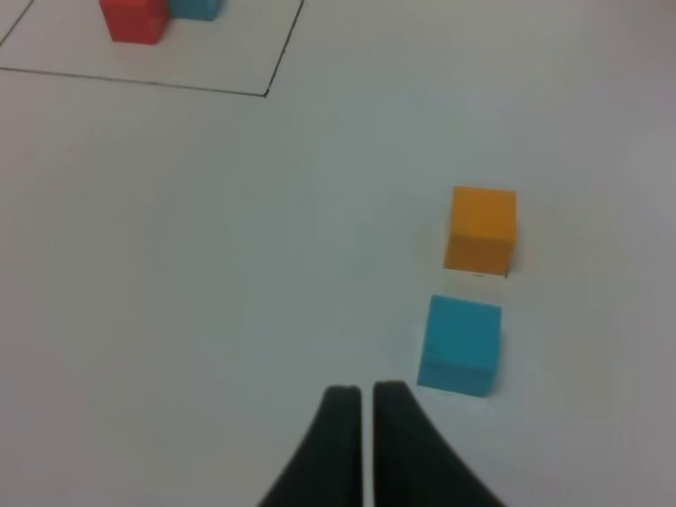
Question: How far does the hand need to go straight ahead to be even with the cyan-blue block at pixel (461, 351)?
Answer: 204 mm

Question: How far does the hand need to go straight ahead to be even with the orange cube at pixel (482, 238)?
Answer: 269 mm

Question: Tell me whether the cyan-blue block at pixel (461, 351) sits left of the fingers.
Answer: no

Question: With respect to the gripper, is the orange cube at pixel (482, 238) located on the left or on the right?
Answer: right

